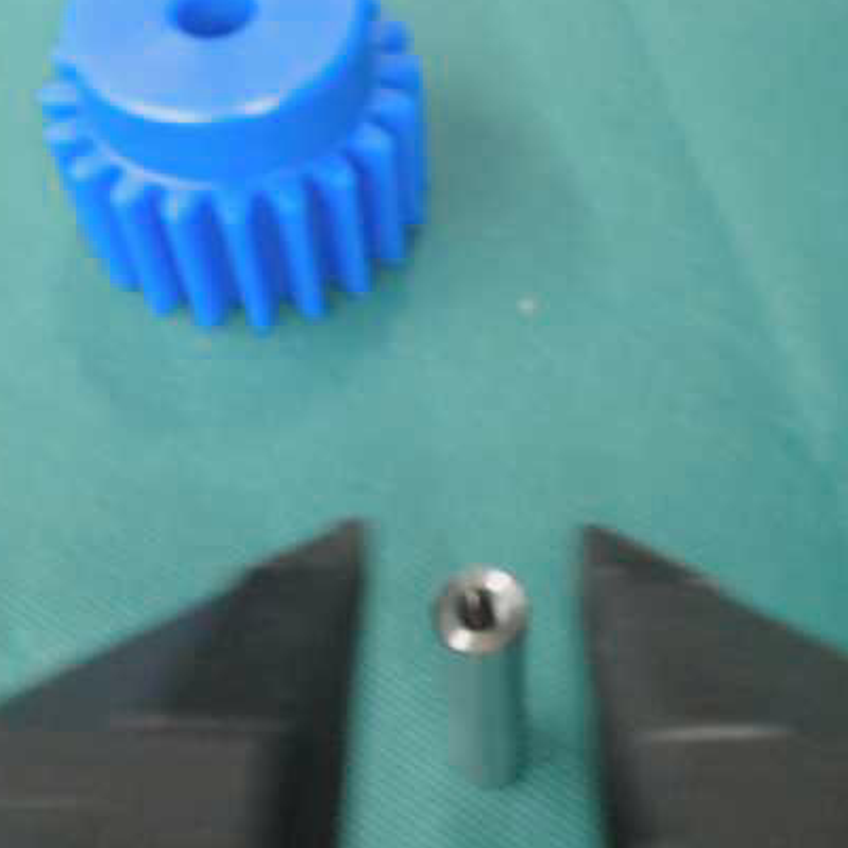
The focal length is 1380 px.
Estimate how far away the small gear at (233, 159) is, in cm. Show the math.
Physical size ≈ 6.2 cm
Edges: (56, 159), (426, 159)
Size in the image = 426 - 56 = 370 px
Distance = focal length * physical size / size in the image = 1380 * 6.2 / 370 = 23.1 cm
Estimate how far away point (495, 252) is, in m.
0.25
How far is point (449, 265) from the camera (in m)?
0.25
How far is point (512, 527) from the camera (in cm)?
22.3
